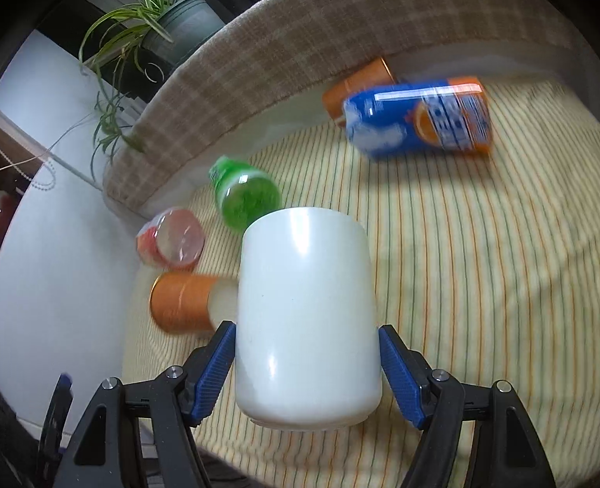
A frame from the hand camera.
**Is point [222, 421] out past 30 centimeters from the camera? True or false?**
false

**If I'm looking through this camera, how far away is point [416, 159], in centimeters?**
around 19.2 centimeters

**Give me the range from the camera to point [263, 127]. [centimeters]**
around 32.5 centimeters

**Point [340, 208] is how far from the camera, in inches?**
around 8.5 inches

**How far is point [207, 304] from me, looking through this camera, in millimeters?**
around 179 millimeters

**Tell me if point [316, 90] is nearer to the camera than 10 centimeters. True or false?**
false

